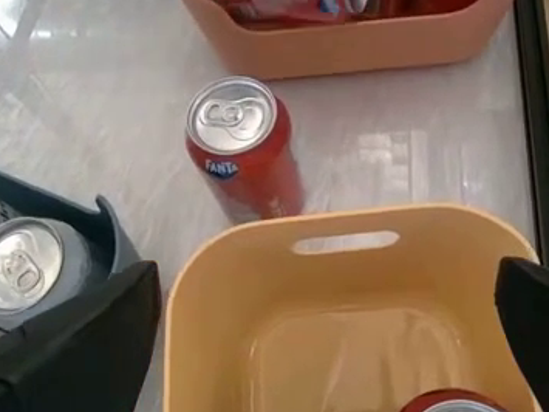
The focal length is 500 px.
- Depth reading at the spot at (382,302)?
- 13.9 in.
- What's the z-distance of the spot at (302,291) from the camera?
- 13.4 in.
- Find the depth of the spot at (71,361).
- 2.7 in.
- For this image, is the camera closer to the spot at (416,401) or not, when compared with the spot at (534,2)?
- Yes.
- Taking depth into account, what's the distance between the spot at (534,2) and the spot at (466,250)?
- 11.8 in.
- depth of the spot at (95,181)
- 17.6 in.
